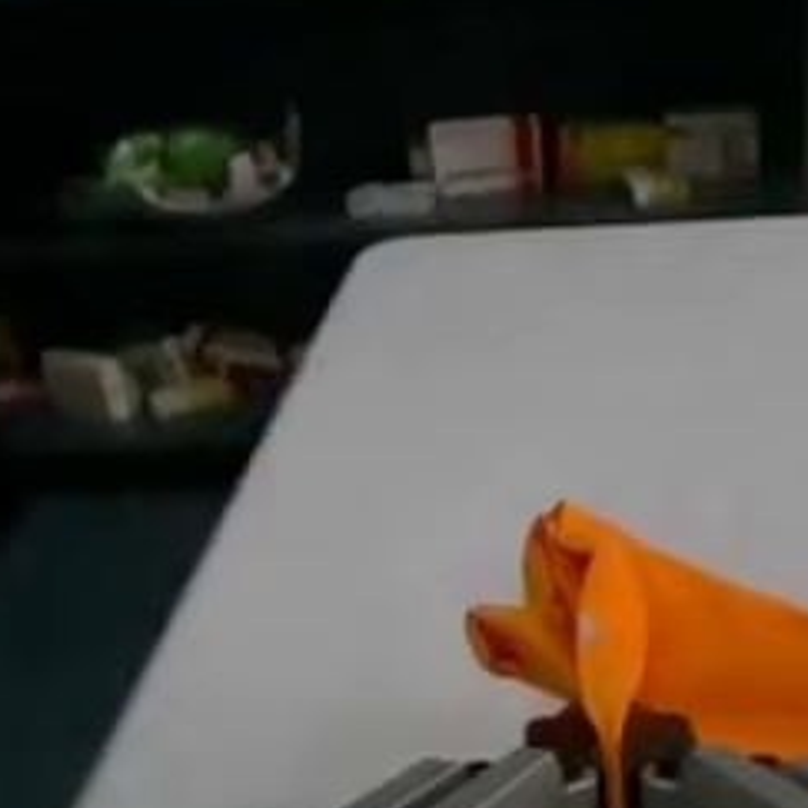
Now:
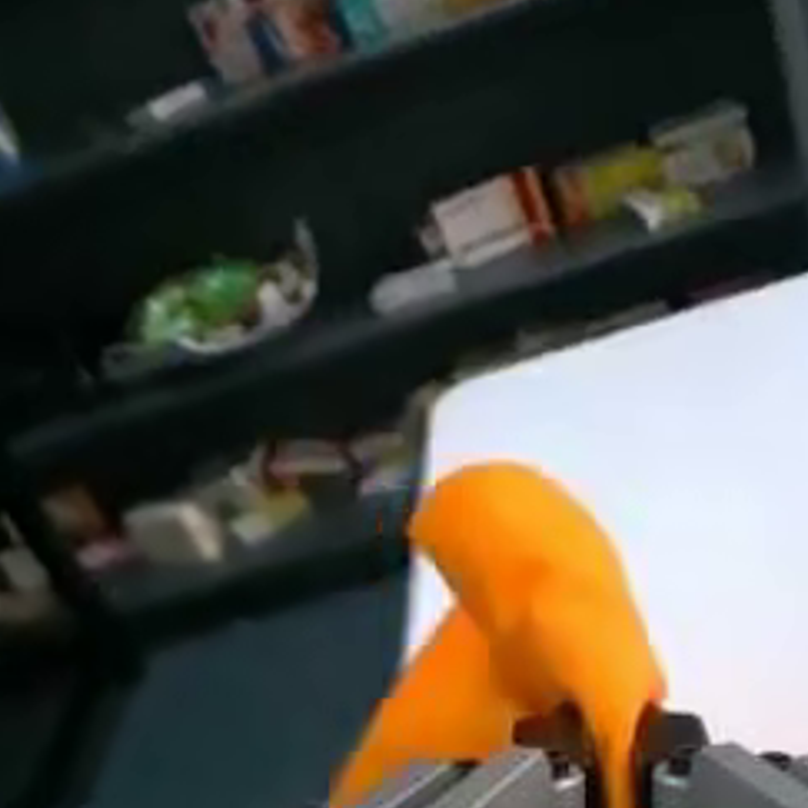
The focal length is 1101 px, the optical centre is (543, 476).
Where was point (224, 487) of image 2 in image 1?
[152, 353]
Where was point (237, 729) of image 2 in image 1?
[100, 595]
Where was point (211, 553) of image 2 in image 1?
[121, 415]
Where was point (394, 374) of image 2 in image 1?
hidden
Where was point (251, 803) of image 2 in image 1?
[94, 669]
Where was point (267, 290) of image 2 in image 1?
[242, 163]
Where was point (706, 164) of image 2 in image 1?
[709, 157]
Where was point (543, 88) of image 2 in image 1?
[569, 38]
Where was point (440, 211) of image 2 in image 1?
[435, 133]
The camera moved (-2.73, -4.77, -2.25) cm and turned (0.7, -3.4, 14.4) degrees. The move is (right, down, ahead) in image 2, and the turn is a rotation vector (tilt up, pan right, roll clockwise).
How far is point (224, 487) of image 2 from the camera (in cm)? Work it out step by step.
Match in image 1: (152, 353)
Lens distortion: small
Corrected for the turn = (152, 353) rotated by (-0.7, 3.4, -14.4) degrees = (208, 460)
Parallax in y = 460 − 487 = -27 px
Pixels from centre = 460 − 476 = -16 px
Depth = (focal length × move down − pixels from centre × move ahead) ÷ parallax = (1101 × (-4.77) − (-16) × (-2.25)) ÷ (-27) = (-5251.77 − 36) ÷ (-27) = -5287.77 ÷ (-27) = 195.8 cm
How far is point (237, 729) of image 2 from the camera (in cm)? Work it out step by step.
Match in image 1: (100, 595)
Lens distortion: small
Corrected for the turn = (100, 595) rotated by (-0.7, 3.4, -14.4) degrees = (217, 702)
Parallax in y = 702 − 729 = -27 px
Pixels from centre = 702 − 476 = 226 px
Depth = (focal length × move down − pixels from centre × move ahead) ÷ parallax = (1101 × (-4.77) − 226 × (-2.25)) ÷ (-27) = (-5251.77 − (-508.5)) ÷ (-27) = -4743.27 ÷ (-27) = 175.7 cm
